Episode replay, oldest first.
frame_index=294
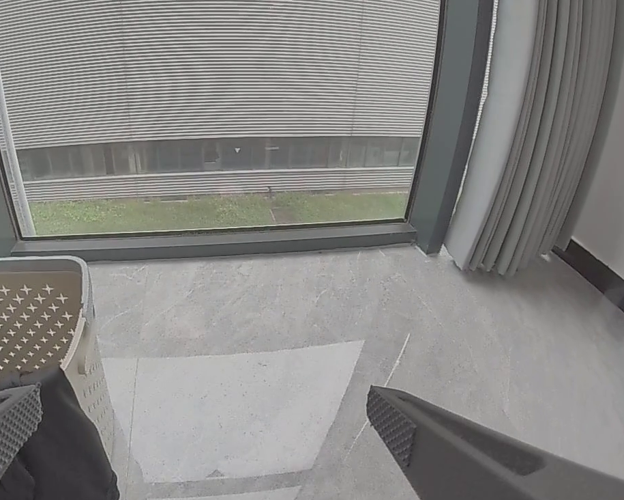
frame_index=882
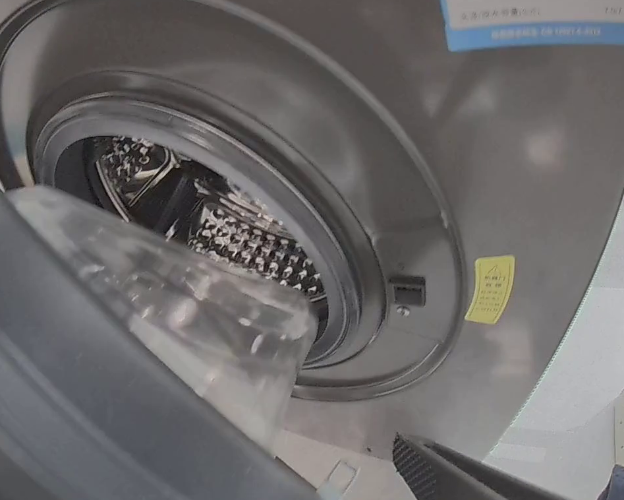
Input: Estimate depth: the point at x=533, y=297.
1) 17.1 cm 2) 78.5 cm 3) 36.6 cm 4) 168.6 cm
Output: 1)
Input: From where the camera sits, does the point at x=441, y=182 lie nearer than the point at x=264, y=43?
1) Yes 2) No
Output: 2)
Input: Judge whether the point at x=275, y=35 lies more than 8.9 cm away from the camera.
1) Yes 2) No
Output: 1)
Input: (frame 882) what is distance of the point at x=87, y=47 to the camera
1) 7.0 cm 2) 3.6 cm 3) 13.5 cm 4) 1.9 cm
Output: 3)
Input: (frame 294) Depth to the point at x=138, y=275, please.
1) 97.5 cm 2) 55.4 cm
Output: 1)
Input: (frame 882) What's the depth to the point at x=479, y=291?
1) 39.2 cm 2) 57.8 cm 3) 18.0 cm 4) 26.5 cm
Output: 3)
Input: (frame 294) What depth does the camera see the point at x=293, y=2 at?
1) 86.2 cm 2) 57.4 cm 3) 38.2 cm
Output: 1)
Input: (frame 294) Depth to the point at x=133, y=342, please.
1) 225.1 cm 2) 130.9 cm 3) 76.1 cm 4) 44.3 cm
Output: 3)
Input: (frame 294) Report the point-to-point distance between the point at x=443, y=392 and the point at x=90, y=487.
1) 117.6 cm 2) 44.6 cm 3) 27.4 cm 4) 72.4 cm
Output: 4)
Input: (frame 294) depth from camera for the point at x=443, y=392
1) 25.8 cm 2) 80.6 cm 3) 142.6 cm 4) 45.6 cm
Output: 2)
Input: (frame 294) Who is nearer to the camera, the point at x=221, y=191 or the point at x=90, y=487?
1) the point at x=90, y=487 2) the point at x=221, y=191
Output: 1)
